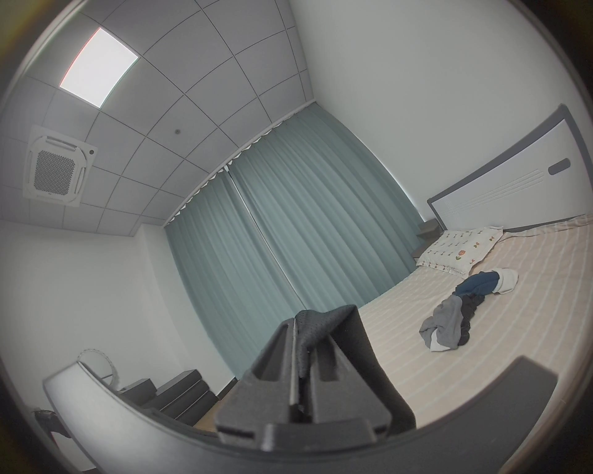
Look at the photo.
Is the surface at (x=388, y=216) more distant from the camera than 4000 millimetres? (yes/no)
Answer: No
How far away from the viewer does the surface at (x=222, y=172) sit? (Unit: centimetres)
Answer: Approx. 221.6 centimetres
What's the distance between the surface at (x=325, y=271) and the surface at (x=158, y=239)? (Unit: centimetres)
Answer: Approx. 276.2 centimetres
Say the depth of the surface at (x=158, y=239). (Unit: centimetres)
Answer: Approx. 222.4 centimetres
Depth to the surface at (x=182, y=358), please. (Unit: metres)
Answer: Approx. 1.587 metres
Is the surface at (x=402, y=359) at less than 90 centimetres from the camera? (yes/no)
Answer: Yes
